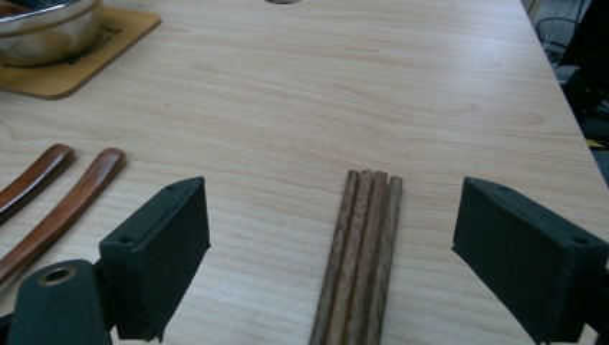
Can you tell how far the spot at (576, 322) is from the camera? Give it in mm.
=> I'd say 63 millimetres.
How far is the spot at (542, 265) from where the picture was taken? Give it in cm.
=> Roughly 6.6 centimetres.
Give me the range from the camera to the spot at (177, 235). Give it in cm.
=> Approximately 7.5 centimetres.
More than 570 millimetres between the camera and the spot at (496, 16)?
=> no
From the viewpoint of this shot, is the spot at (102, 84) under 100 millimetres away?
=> no
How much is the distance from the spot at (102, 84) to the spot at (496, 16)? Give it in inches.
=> Estimated: 14.3 inches.
